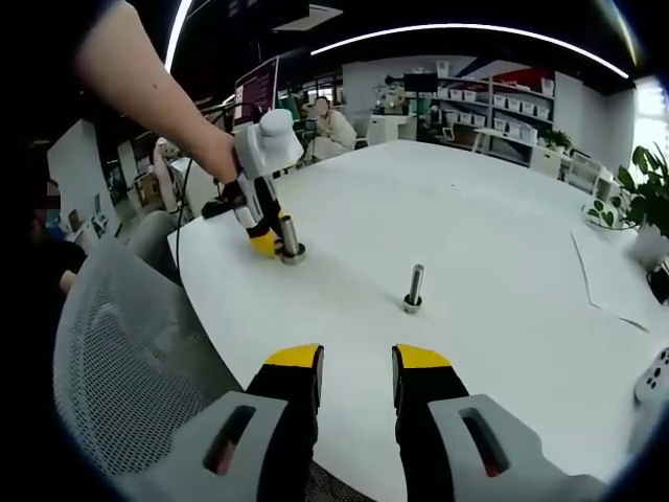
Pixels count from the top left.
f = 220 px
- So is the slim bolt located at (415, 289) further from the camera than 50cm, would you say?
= no
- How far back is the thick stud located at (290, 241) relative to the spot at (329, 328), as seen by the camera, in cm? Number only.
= 7.4
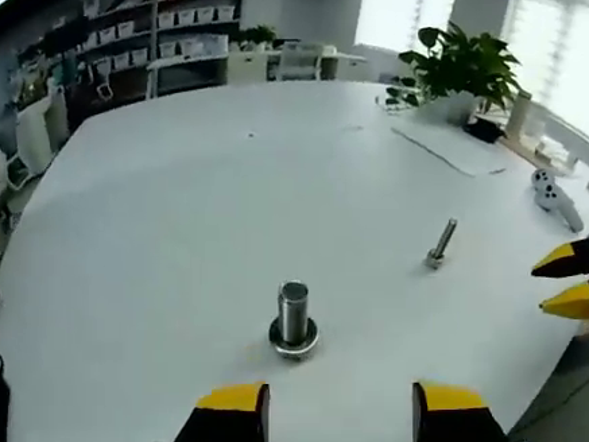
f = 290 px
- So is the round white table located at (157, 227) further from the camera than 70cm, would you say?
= no
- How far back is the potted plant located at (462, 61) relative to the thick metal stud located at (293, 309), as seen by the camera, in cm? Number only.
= 52.8
